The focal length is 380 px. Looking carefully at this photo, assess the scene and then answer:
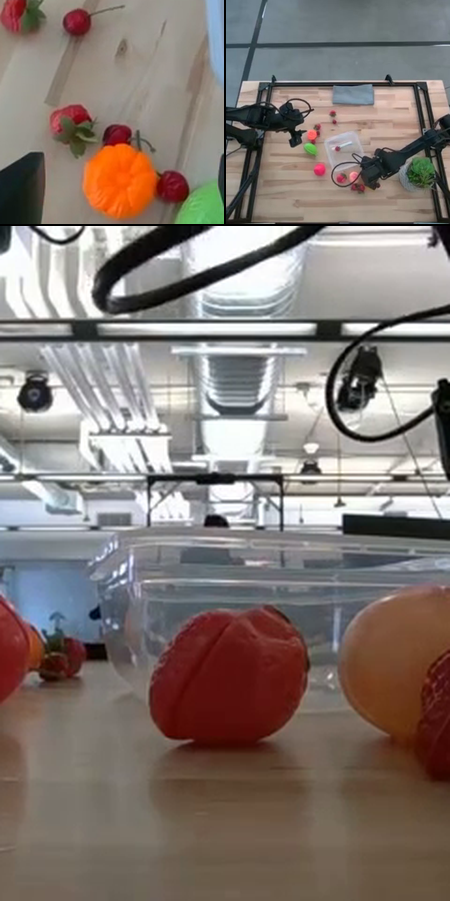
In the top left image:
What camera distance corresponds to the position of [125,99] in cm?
31.5

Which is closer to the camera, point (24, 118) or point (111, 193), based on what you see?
point (111, 193)

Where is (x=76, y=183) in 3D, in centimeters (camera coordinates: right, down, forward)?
(-2.8, 5.6, 29.9)

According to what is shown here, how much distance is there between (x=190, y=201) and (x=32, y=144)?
5.24 inches

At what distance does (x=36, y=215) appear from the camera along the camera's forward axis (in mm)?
96

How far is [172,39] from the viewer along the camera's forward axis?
1.071 feet

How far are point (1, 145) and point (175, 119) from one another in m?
0.14

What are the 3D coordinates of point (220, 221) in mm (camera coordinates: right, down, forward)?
(70, 71, 250)

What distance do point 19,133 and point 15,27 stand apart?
0.09 m

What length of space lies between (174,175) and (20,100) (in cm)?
14.2

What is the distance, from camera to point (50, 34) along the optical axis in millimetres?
336

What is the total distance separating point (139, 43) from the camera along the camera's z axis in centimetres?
32.7

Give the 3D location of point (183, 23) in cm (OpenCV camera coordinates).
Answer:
(6.2, -7.7, 33.0)

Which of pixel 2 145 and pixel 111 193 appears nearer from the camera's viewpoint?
pixel 111 193

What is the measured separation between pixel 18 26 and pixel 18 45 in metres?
0.02

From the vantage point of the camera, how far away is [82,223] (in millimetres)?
290

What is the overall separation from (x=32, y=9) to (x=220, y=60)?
16.8 centimetres

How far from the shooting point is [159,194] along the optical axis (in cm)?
28.3

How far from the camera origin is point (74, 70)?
1.065ft

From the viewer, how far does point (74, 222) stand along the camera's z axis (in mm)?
291
